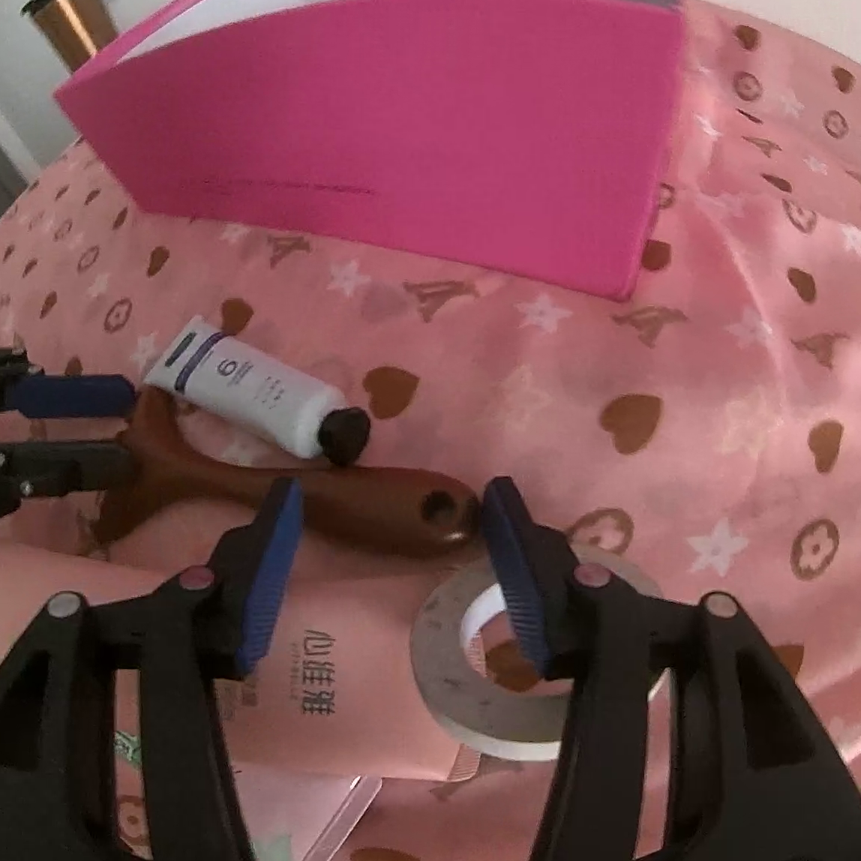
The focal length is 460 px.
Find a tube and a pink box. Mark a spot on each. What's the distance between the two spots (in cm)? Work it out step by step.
Tube: at (250, 394), depth: about 14.0 cm
Pink box: at (407, 127), depth: about 12.4 cm
Gap in the image plane: about 9.4 cm
Depth gap = 14.0 - 12.4 = 1.6 cm
Total distance = sqrt(gap in the image plane^2 + depth gap^2) = sqrt(9.4^2 + 1.6^2) = 9.5 cm
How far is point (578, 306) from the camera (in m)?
0.152
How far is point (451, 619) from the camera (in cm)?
9.4
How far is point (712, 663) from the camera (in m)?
0.047
